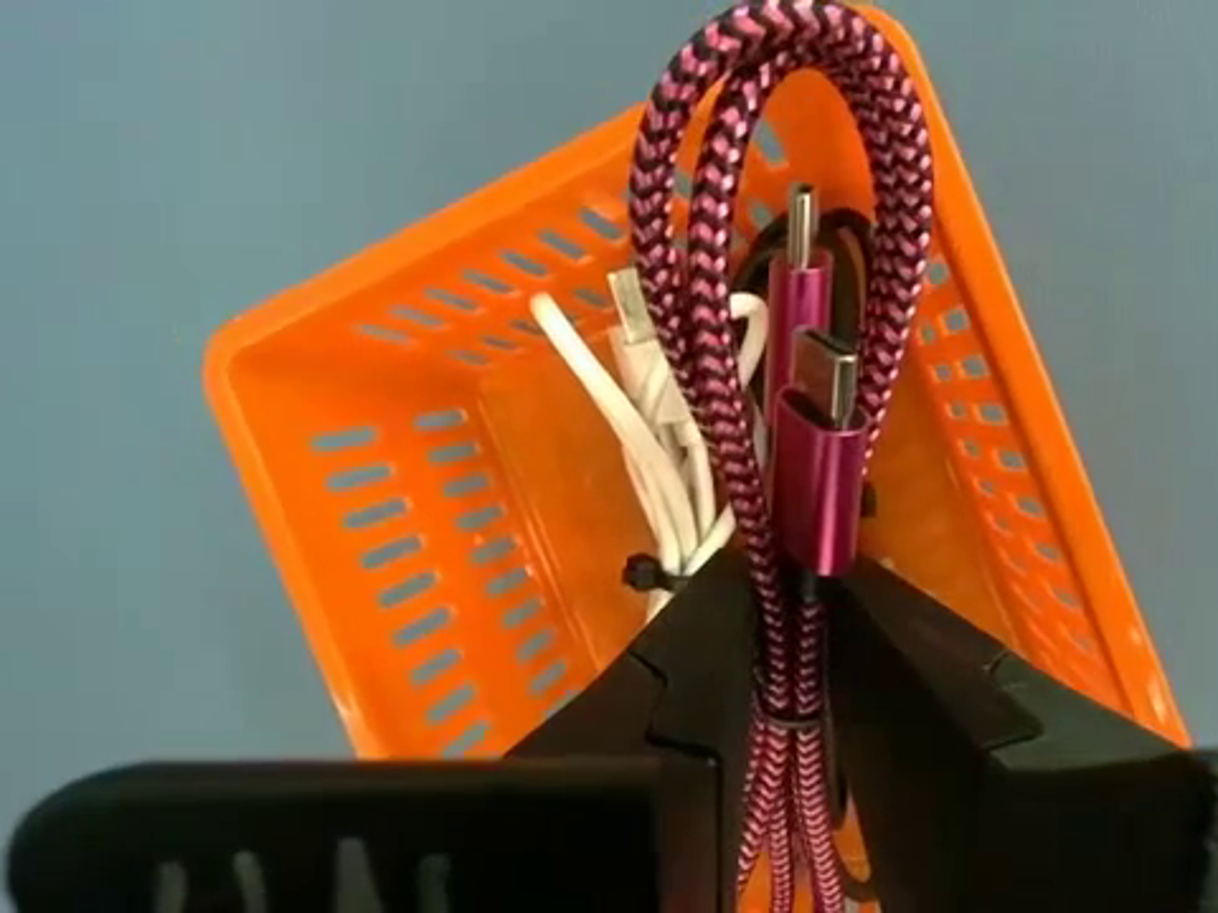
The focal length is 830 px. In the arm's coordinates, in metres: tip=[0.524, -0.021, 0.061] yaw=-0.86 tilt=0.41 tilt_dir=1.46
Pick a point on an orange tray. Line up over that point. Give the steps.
Orange tray: at (336, 419)
Going straight down, the gripper lands at: (803, 590)
Offset right in the picture ≈ -0.084 m
Offset up in the picture ≈ 0.022 m
Picture right, in the arm's axes = (cos(yaw), sin(yaw)) = (cos(-0.86), sin(-0.86)) = (0.652, -0.758)
Picture up, in the arm's axes = (-sin(yaw), cos(yaw)) = (0.758, 0.652)
Move = offset right · picture right + offset up · picture up = -0.084 · (0.652, -0.758) + 0.022 · (0.758, 0.652) = (-0.038, 0.078) m
Target = tip + move = (0.524, -0.021) + (-0.038, 0.078) = (0.486, 0.057) m
Distance to move = √((-0.038)² + 0.078²) = 0.087 m
Lined up before moving (within 0.02 m)? 0.087 ≥ 0.02, so no
